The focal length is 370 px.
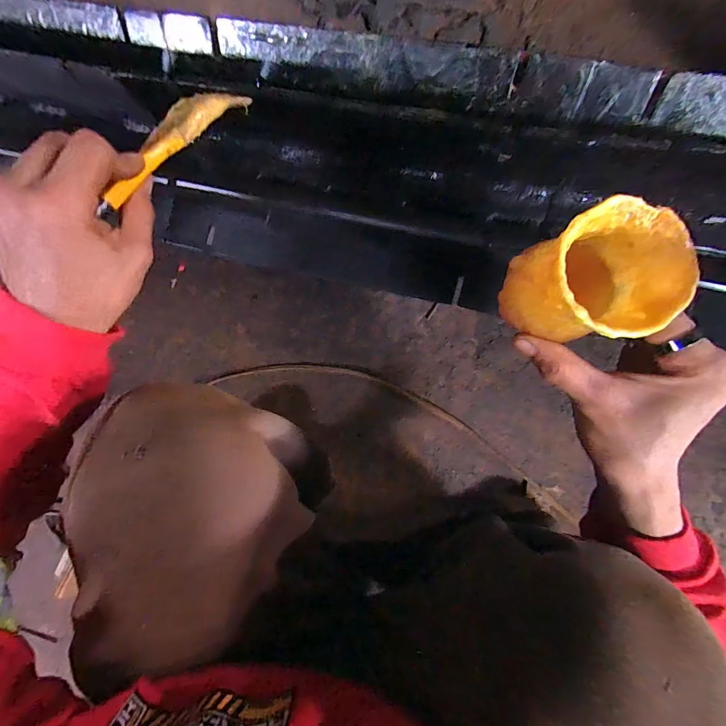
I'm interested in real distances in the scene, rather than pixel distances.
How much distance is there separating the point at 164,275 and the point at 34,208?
49.2 centimetres

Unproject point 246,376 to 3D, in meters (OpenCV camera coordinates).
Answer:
(-0.197, 0.023, 0.626)

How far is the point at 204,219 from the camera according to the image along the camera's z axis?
1.299 feet

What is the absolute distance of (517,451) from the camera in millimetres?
563

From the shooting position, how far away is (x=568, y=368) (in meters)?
0.208

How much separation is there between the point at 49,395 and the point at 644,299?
33.4 cm

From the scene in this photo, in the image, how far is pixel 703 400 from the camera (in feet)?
0.624

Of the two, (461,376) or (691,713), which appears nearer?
(691,713)

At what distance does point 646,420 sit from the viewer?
0.198 m

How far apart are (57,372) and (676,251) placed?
0.337 meters

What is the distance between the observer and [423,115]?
10.60 inches

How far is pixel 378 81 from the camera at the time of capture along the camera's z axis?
324 mm

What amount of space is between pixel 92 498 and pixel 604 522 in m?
0.325

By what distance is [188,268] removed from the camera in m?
0.640

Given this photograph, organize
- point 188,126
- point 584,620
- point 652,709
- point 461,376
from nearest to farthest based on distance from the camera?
point 652,709 < point 584,620 < point 188,126 < point 461,376

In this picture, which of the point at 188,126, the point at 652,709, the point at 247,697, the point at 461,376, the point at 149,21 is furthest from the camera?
the point at 461,376

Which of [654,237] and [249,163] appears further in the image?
[249,163]

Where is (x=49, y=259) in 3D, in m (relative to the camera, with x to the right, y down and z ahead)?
(-0.169, -0.056, 0.198)

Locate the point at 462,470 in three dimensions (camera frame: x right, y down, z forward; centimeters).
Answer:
(15.5, 16.8, 57.5)

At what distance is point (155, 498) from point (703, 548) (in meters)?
0.330

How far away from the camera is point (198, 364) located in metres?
0.629

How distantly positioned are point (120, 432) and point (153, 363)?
482 millimetres
